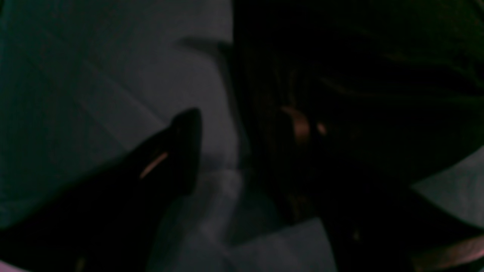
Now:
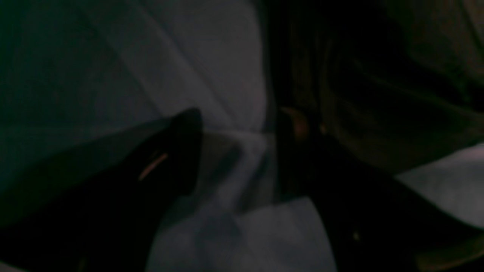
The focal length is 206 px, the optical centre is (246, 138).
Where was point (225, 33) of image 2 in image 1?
[188, 88]
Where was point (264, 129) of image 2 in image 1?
[238, 166]
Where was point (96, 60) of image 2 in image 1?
[90, 137]
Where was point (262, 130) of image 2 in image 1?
[237, 167]
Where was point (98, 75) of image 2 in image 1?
[92, 148]
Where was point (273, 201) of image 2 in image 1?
[263, 230]
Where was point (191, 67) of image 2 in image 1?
[163, 124]
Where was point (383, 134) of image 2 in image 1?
[374, 145]
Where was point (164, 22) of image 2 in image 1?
[136, 93]
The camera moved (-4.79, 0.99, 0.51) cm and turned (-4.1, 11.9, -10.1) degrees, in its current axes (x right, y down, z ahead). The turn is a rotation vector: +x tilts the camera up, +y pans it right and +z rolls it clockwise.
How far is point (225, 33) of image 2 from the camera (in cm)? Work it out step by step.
Same point in image 1: (188, 88)
Lens distortion: small
With the camera's turn undone = (188, 88) rotated by (4.1, -11.9, 10.1) degrees = (149, 53)
Disparity in x = 149 - 225 = -76 px
Pixels from centre = 149 - 246 = -97 px
Depth = (focal length × move right - pixels from centre × move ahead) / disparity = (206 × (-4.79) - (-97) × 0.51) / (-76) = (-986.74 - (-49.47)) / (-76) = -937.27 / (-76) = 12.3 cm
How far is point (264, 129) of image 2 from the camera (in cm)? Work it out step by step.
Same point in image 1: (238, 166)
Lens distortion: small
With the camera's turn undone = (238, 166) rotated by (4.1, -11.9, 10.1) degrees = (191, 146)
Disparity in x = 191 - 264 = -73 px
Pixels from centre = 191 - 246 = -55 px
Depth = (focal length × move right - pixels from centre × move ahead) / disparity = (206 × (-4.79) - (-55) × 0.51) / (-73) = (-986.74 - (-28.05)) / (-73) = -958.69 / (-73) = 13.1 cm
